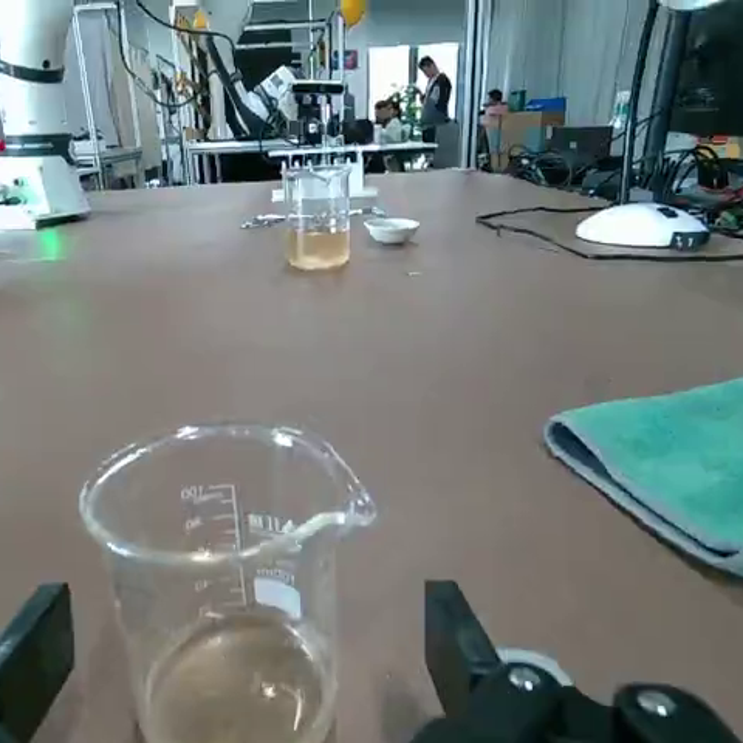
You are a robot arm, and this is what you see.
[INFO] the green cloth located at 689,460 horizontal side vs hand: right
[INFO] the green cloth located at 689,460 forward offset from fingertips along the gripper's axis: 88mm
